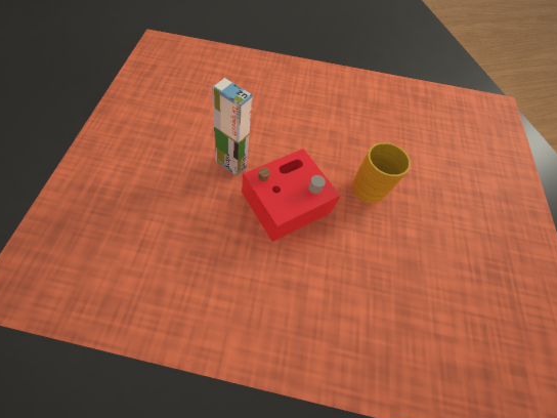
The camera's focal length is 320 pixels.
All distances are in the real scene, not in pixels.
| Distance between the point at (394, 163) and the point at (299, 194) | 9.9 centimeters |
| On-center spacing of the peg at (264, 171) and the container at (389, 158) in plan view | 10.8 centimeters |
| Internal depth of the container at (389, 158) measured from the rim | 4.0 centimeters |
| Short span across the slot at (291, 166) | 1.0 centimeters |
